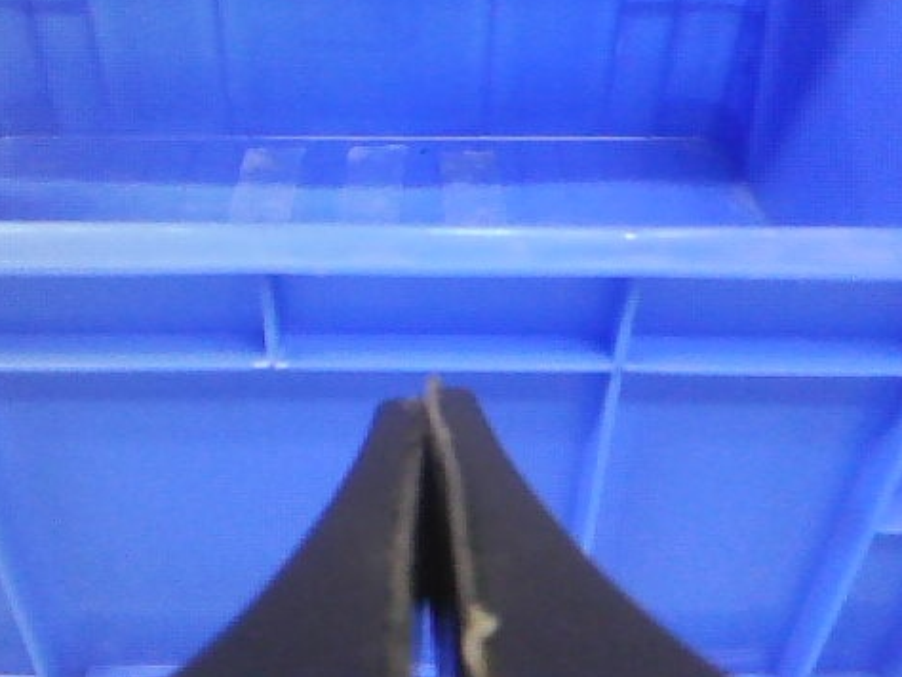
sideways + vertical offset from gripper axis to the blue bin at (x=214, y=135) Move the gripper 10.2 cm left and 6.1 cm down.
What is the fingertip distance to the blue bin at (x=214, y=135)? That's about 38.2 cm.
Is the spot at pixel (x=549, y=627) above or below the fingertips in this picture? The spot at pixel (x=549, y=627) appears below the fingertips in the picture.
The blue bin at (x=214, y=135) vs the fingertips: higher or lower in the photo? In the photo, the blue bin at (x=214, y=135) appears higher than the fingertips.
